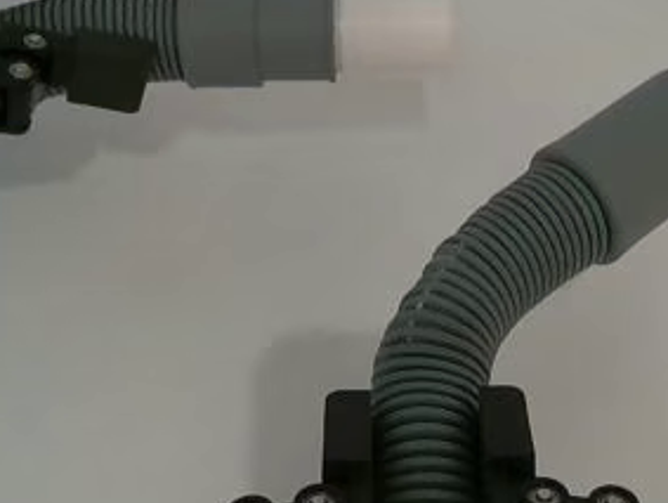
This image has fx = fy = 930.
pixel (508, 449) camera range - 6.1 in
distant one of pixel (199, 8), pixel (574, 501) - pixel (199, 8)
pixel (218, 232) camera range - 8.7 in
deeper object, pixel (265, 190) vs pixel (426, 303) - pixel (265, 190)
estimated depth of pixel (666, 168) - 7.1 in
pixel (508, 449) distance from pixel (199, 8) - 4.8 in
